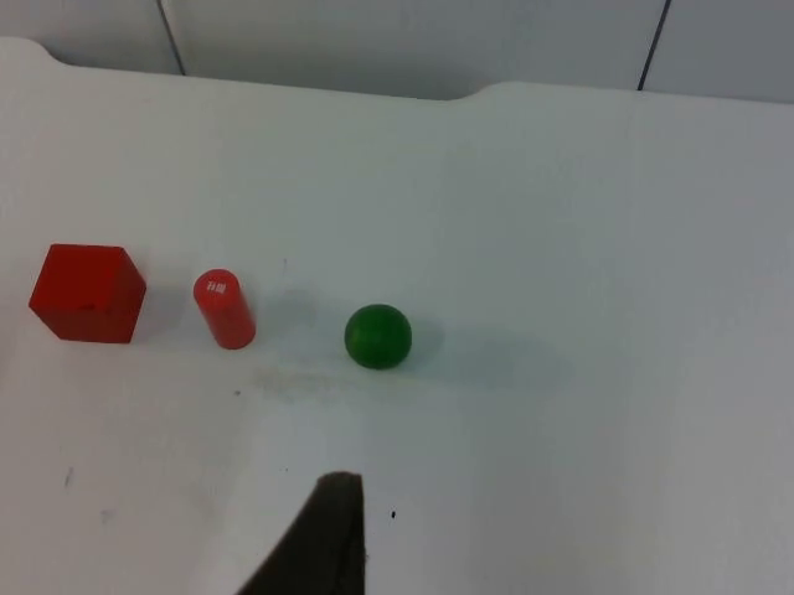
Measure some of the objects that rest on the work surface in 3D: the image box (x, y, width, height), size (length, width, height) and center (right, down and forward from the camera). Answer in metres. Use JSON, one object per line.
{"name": "red cylinder", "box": [194, 269, 62, 81], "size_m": [0.028, 0.028, 0.061], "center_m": [-0.112, 0.012, 0.499]}
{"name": "green ball", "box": [345, 304, 67, 65], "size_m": [0.042, 0.034, 0.039], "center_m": [-0.012, 0.031, 0.497]}
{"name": "red cube", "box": [29, 244, 117, 99], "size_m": [0.054, 0.049, 0.051], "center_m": [-0.203, 0.002, 0.513]}

